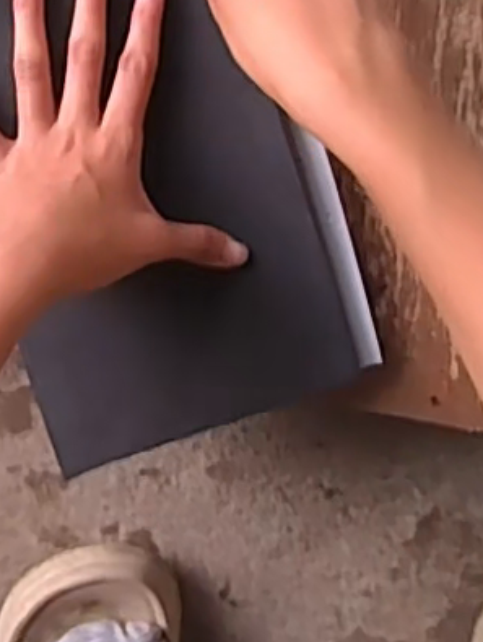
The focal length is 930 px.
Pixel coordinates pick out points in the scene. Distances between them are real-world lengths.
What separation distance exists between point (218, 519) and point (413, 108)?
0.34 meters

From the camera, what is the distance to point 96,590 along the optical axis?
0.55m

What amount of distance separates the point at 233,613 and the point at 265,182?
11.29 inches

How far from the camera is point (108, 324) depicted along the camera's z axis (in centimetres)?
44.4

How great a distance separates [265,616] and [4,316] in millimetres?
330

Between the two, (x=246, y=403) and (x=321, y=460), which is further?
(x=321, y=460)

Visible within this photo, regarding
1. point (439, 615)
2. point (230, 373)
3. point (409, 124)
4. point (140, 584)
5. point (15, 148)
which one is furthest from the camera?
point (439, 615)

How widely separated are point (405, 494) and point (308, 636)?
0.11 m

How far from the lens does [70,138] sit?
1.336ft

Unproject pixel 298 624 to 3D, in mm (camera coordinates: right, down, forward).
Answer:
(35, 186, 597)

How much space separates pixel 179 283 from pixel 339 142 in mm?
147

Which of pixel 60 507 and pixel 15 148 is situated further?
pixel 60 507

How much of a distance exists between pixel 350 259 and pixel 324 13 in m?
0.16

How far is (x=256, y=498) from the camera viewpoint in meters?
0.58

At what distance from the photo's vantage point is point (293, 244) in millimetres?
446

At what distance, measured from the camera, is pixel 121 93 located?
41.1 cm

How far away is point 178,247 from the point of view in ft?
1.37

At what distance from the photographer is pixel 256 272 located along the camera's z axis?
17.50 inches

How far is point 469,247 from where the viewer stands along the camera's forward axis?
0.30 meters

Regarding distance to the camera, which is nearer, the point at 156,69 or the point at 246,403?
the point at 156,69

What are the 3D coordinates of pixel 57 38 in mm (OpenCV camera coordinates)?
(-83, -127, 410)

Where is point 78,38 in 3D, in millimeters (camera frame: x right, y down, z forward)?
(-73, -127, 408)

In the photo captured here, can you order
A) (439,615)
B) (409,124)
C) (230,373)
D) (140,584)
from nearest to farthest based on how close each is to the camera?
(409,124) → (230,373) → (140,584) → (439,615)
